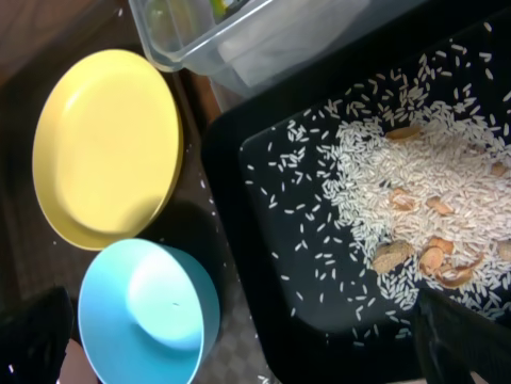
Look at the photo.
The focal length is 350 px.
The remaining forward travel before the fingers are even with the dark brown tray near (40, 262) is 23.2 centimeters.
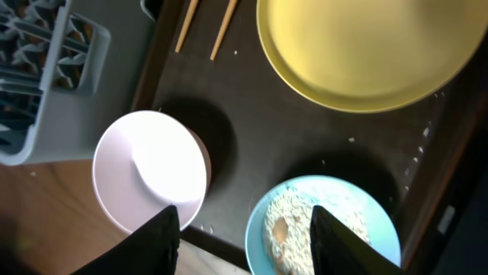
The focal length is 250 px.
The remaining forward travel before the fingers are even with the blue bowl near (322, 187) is 12.1 centimeters.
